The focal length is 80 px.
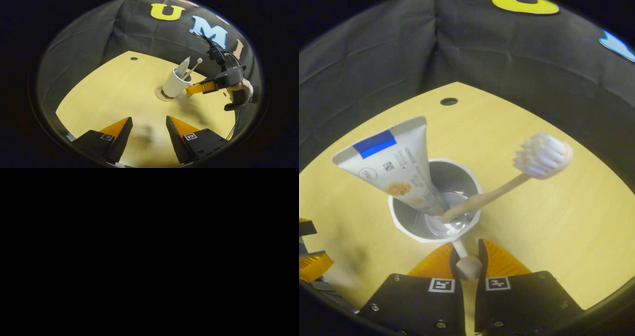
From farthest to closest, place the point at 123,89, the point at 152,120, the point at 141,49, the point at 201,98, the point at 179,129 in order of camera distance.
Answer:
the point at 141,49 → the point at 201,98 → the point at 123,89 → the point at 152,120 → the point at 179,129

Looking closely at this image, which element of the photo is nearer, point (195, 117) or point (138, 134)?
point (138, 134)

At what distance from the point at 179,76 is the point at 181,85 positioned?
0.041 m

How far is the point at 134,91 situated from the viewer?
13.08 inches

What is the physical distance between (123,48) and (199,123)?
114.1 cm

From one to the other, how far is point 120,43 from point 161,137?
1.139 m

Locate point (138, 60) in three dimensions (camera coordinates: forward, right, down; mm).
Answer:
(569, -90, -227)

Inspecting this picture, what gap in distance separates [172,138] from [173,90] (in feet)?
0.723

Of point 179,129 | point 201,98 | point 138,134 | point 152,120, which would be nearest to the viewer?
point 179,129

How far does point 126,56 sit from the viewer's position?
0.595m

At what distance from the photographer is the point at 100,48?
27.20 inches

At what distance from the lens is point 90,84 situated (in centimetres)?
29.6

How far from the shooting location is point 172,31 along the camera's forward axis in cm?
53.5

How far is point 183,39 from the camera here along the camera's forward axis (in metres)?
0.549

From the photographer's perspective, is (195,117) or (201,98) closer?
(195,117)

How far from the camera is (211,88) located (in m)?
0.174

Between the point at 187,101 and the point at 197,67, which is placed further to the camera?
the point at 197,67

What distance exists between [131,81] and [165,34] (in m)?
0.655

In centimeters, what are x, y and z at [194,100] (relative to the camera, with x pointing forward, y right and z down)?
(36.3, 25.7, 10.4)

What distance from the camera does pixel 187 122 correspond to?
260 mm

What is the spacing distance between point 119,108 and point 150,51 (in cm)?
74.5

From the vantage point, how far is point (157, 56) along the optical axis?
2.535ft

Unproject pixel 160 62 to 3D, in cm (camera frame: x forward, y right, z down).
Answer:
(61.8, 9.1, -22.3)
